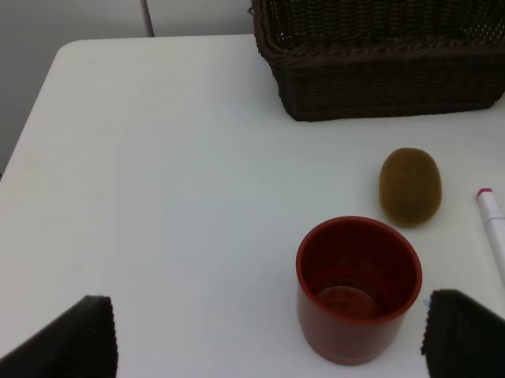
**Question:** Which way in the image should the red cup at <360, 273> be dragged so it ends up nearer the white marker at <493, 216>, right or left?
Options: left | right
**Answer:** right

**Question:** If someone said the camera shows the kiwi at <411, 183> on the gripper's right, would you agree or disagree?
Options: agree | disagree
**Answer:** agree

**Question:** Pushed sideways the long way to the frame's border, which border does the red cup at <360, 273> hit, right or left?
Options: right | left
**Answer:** left

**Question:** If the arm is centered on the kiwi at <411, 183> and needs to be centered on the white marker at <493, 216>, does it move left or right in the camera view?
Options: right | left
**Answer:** right

